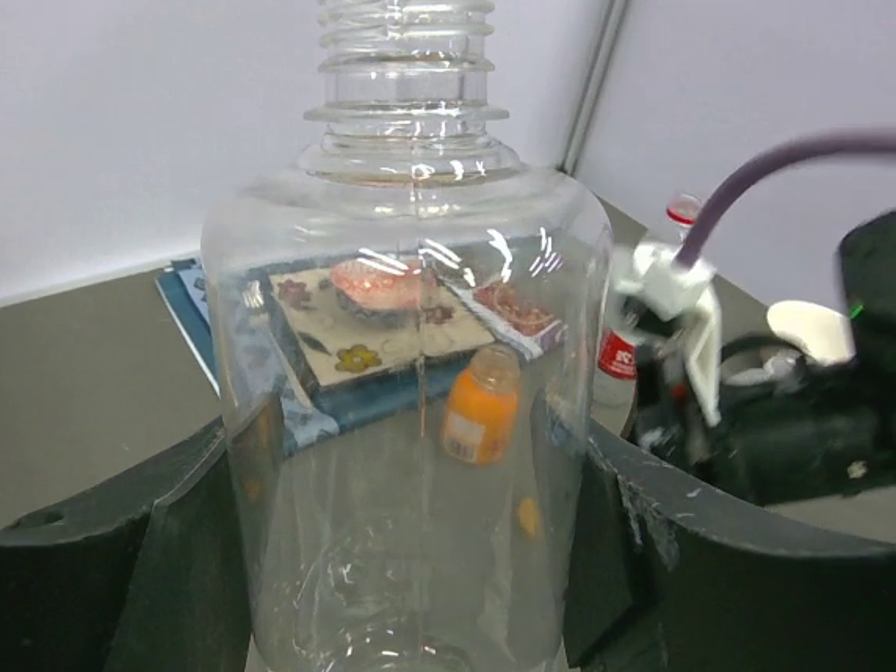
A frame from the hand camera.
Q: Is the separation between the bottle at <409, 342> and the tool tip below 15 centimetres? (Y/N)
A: Y
